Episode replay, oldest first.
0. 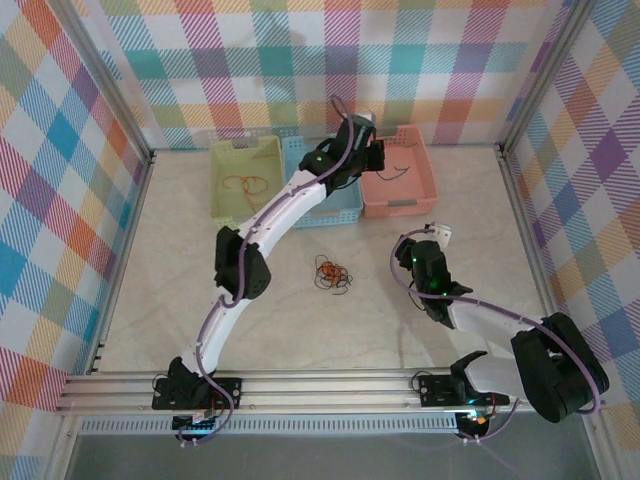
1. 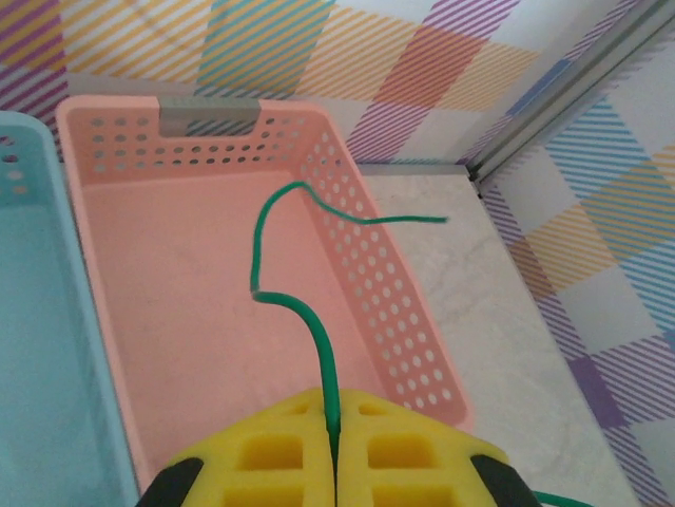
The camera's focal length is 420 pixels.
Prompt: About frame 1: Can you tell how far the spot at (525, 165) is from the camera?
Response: 57.3 cm

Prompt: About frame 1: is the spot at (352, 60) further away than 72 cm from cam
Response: no

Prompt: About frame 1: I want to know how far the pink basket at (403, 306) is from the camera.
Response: 32.9 cm

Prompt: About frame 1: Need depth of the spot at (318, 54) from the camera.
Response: 34.3 cm

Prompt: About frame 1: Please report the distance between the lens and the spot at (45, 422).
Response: 24.8 cm

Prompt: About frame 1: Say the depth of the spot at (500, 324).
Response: 46.0 cm

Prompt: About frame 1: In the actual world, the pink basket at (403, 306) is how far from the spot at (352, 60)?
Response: 21.7 cm

